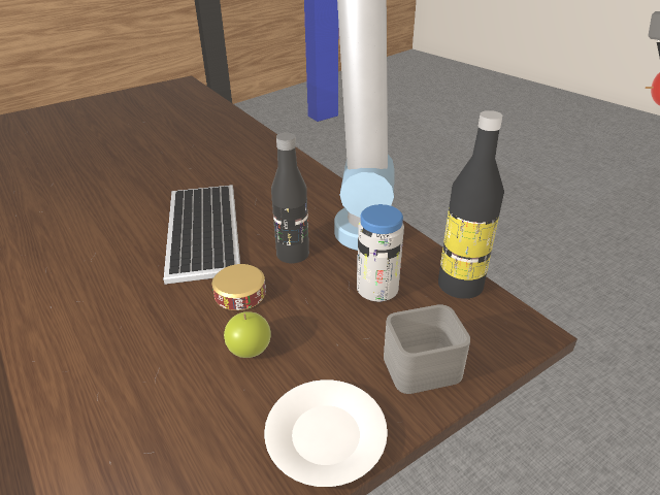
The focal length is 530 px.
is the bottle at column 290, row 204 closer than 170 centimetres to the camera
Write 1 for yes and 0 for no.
1
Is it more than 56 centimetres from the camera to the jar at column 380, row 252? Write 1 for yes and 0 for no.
1
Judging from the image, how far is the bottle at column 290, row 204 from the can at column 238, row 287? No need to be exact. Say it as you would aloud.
Sixteen centimetres.
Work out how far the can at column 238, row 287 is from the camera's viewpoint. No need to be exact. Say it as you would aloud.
Eighty-four centimetres.
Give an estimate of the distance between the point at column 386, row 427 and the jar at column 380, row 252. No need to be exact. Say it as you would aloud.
Twenty-six centimetres.
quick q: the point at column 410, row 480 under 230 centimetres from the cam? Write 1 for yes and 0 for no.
1
